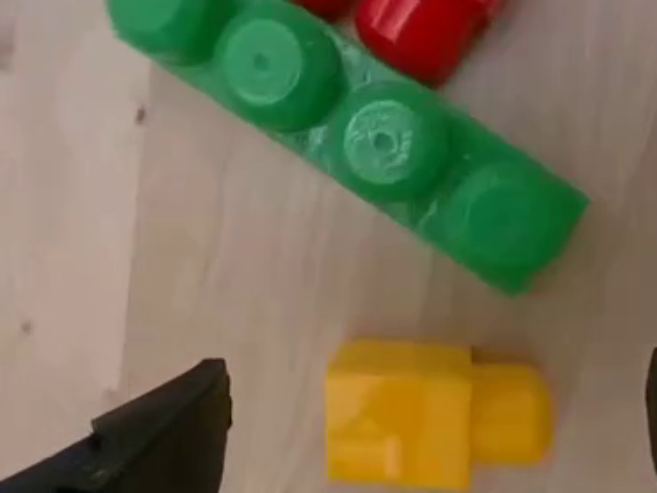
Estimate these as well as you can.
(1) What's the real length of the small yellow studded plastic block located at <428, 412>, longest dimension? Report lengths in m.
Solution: 0.058 meters
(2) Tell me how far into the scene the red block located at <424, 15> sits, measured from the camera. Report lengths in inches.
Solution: 5.1 inches
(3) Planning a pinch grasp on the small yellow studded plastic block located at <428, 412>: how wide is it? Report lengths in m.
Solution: 0.038 meters
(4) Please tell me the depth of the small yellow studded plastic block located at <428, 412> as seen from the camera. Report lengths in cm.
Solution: 14.4 centimeters
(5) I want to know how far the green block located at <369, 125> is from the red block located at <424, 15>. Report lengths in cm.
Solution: 2.8 centimeters
